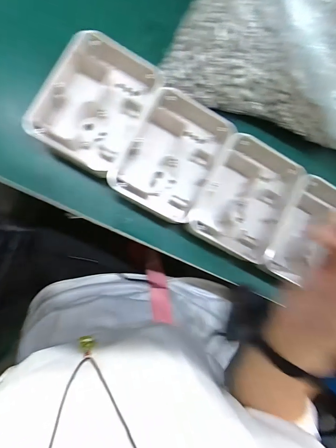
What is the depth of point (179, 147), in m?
0.283
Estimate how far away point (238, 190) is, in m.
0.296
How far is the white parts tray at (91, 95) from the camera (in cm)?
29.1
